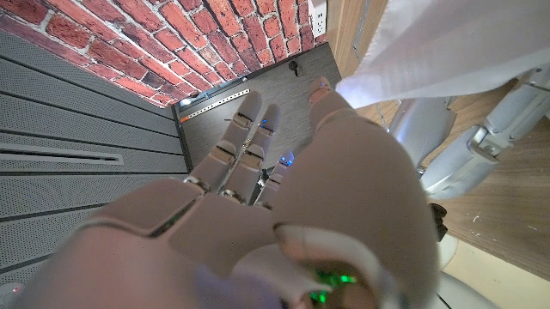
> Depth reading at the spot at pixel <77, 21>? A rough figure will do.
Approx. 52 centimetres
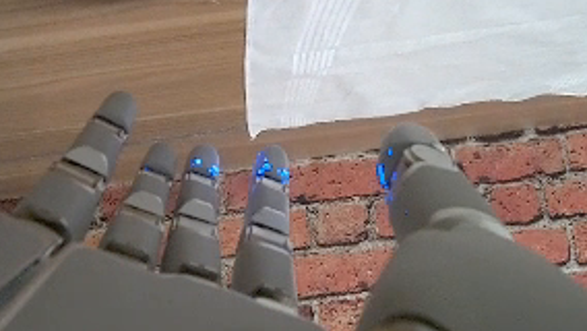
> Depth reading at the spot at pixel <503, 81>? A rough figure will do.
Approx. 48 centimetres
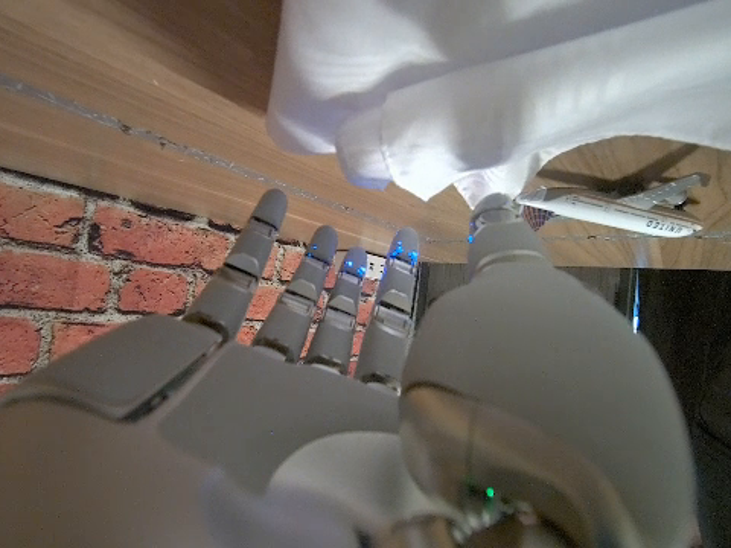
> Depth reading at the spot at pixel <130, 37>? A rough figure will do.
Approx. 13 centimetres
